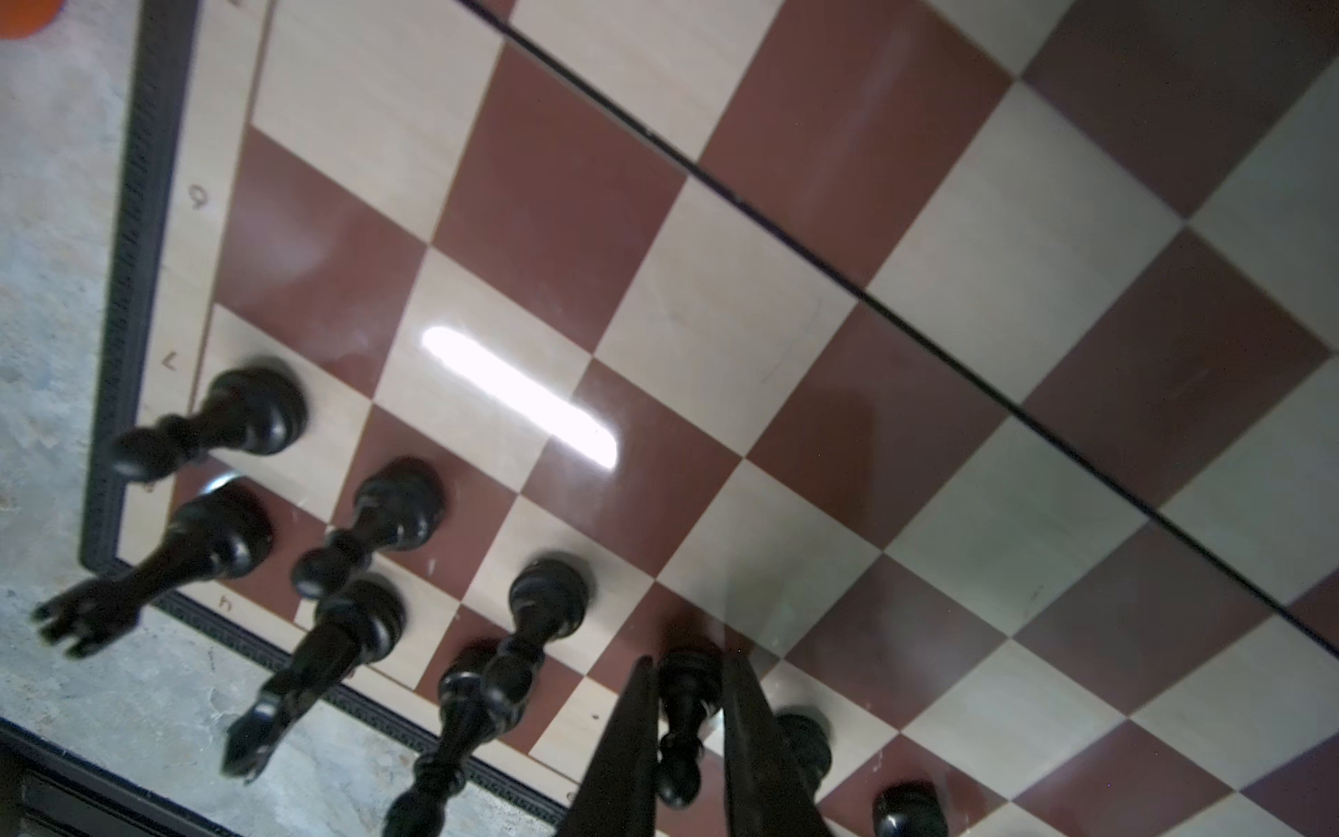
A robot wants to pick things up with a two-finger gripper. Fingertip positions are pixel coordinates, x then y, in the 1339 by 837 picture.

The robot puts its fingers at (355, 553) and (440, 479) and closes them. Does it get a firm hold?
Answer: Yes

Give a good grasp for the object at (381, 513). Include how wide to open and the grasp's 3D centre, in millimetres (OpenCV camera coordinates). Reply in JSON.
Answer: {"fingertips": [[316, 421], [464, 599]], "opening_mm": 41, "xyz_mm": [-55, 18, 88]}

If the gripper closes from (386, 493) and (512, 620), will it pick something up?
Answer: No

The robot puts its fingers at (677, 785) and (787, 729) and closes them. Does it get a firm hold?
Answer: No

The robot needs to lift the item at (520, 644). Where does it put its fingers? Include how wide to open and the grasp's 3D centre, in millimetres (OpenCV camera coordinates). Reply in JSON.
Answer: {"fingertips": [[492, 644], [596, 571]], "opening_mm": 30, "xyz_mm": [-28, 36, 92]}

